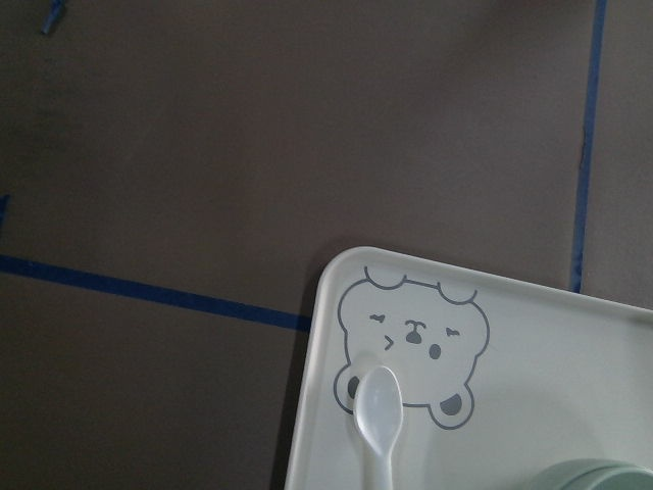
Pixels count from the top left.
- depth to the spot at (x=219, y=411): 11.8 inches
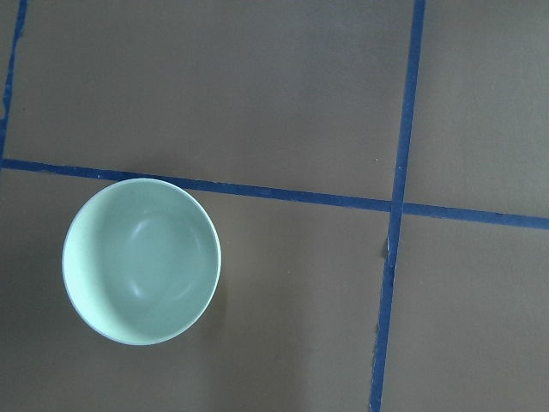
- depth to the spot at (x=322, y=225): 14.5 inches
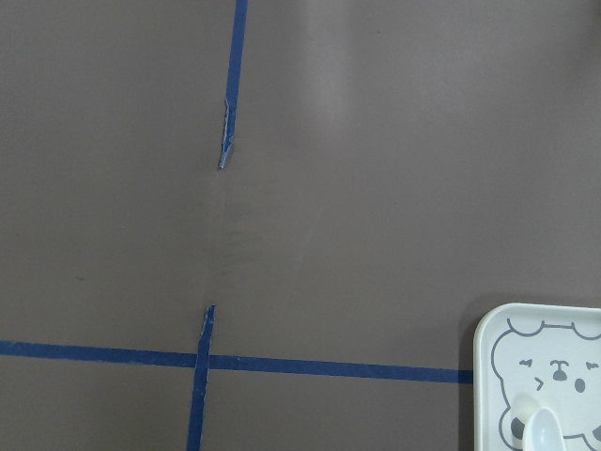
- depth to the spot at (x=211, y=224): 13.2 inches
